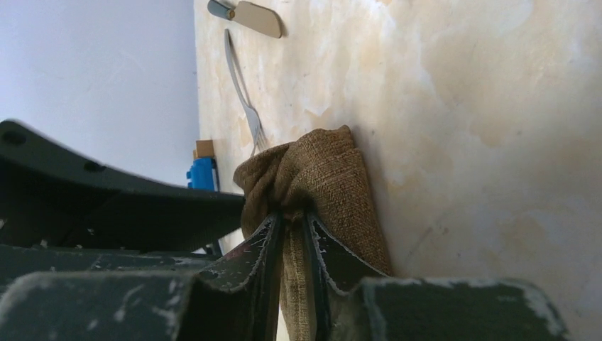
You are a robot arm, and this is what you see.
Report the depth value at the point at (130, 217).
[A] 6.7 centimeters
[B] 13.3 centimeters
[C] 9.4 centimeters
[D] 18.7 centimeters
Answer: B
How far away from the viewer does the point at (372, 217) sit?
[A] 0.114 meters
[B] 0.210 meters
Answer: A
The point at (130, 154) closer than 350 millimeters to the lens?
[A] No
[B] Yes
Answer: A
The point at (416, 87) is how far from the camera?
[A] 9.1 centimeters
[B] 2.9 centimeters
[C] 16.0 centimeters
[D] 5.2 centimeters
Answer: A
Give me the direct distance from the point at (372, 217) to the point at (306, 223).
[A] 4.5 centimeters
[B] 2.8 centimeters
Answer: B
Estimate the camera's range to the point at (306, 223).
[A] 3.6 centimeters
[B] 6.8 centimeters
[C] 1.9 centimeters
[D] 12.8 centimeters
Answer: D
